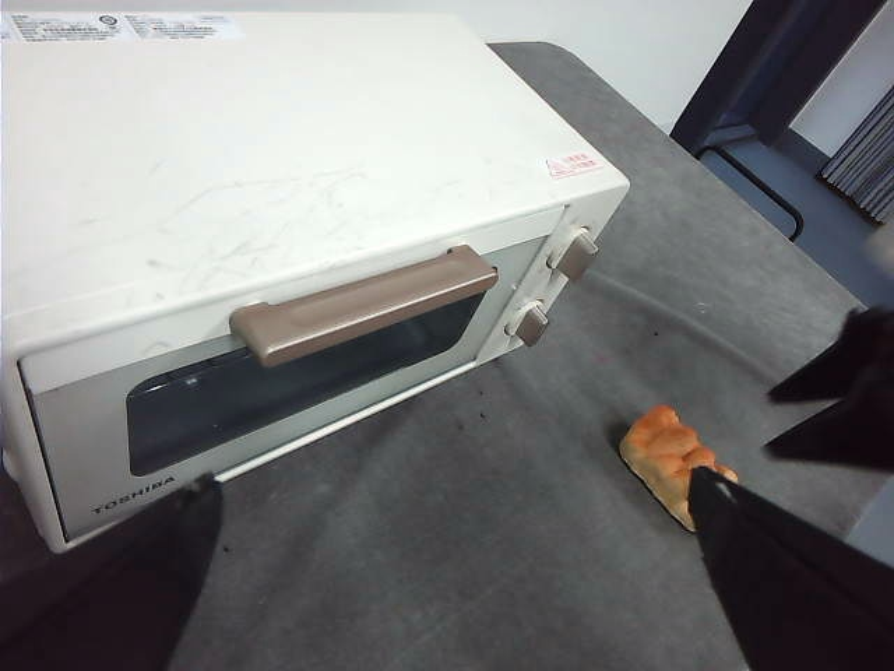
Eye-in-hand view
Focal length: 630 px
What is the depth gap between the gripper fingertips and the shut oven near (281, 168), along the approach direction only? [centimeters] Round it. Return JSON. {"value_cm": 21}
